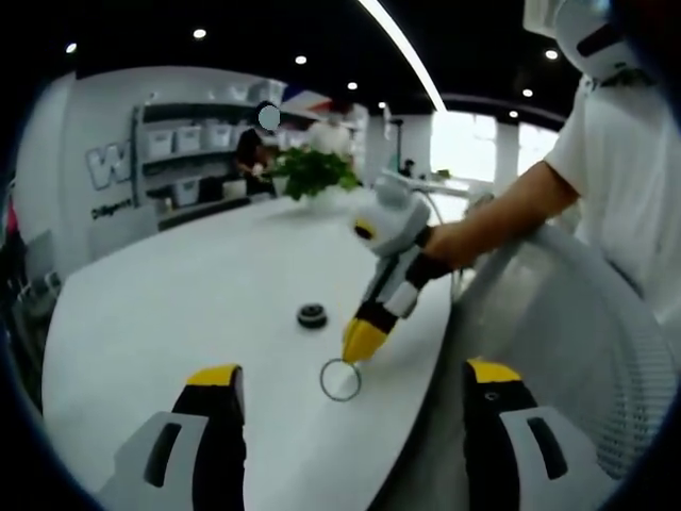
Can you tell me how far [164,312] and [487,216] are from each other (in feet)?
1.762

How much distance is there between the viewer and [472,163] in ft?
13.684

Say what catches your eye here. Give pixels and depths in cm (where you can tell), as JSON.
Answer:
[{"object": "wheel", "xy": [311, 315], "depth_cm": 30.5}, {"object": "ring", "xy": [321, 379]}]

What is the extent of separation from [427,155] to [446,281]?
519.2 cm

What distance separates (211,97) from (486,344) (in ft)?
8.619

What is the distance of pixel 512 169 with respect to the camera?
3.729m

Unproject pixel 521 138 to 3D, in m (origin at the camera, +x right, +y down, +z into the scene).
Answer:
(3.836, -2.714, 3.341)

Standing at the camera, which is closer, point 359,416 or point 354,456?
point 354,456

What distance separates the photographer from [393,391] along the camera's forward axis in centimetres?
21.2

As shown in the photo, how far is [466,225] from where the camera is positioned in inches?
9.60

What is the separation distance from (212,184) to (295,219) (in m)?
1.874

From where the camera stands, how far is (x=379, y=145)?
4.860m

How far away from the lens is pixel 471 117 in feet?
12.451

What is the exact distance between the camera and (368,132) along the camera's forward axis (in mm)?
4872

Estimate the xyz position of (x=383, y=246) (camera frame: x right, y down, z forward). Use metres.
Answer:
(0.038, -0.016, 0.238)

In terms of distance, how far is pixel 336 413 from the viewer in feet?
0.615

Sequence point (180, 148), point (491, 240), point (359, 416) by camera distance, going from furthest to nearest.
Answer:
point (180, 148) > point (491, 240) > point (359, 416)

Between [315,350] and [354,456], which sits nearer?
[354,456]
